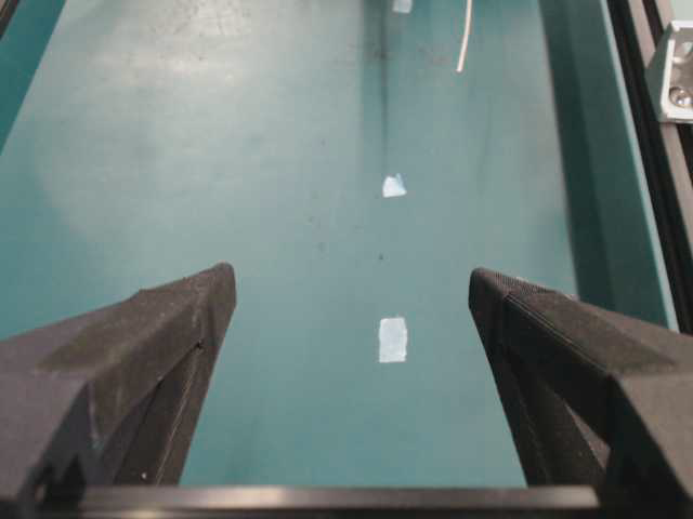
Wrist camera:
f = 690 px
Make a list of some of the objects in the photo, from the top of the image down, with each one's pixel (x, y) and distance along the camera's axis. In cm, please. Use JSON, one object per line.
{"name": "metal bracket", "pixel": [669, 72], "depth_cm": 26.4}
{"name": "white tape piece", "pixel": [393, 186], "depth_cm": 29.3}
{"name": "white tape piece", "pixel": [393, 333], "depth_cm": 25.5}

